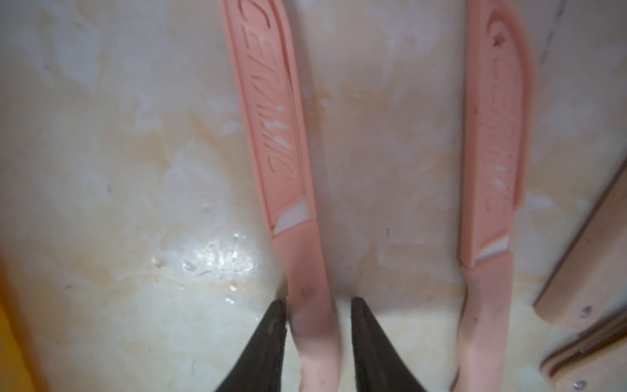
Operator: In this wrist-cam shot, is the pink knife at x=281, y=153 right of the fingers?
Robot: nope
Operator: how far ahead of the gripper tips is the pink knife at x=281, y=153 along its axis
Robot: ~0.9 cm
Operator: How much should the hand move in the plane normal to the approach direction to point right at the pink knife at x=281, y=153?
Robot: 1.2 cm left, then 6.6 cm up
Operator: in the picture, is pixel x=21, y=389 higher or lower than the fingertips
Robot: lower
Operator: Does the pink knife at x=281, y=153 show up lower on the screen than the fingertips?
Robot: nope
